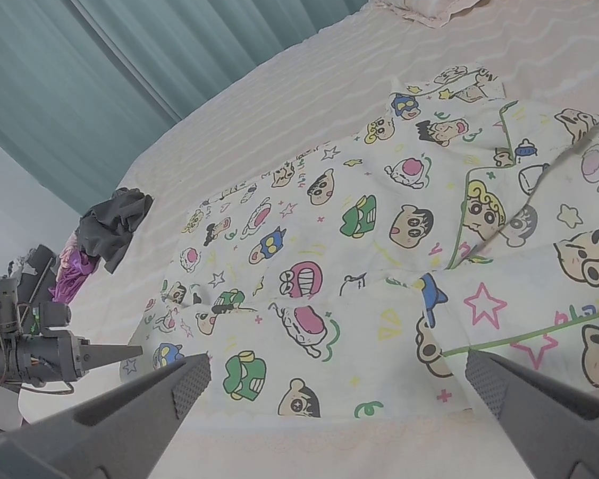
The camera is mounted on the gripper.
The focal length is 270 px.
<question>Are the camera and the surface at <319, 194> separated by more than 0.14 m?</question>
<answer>Yes.</answer>
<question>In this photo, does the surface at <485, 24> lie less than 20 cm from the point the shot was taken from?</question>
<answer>No.</answer>
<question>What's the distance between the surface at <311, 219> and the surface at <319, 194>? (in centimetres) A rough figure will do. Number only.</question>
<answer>4</answer>
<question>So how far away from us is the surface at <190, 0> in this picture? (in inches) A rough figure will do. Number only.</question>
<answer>43</answer>
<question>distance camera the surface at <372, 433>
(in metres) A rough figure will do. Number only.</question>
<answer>0.16</answer>
